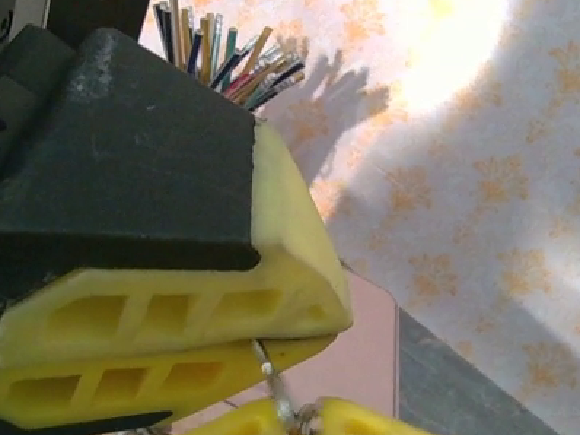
> Give the depth of the surface at (x=230, y=291) relative to the camera. No need to be exact. Write numbers in words.
nine centimetres
> depth from camera for the surface at (x=161, y=330)
No need to be exact. Write numbers in words.
nine centimetres
> How far is the surface at (x=311, y=152) beyond the surface at (x=44, y=416) as seen from the camera? No need to be exact. Write numbers in words.
fifty-seven centimetres
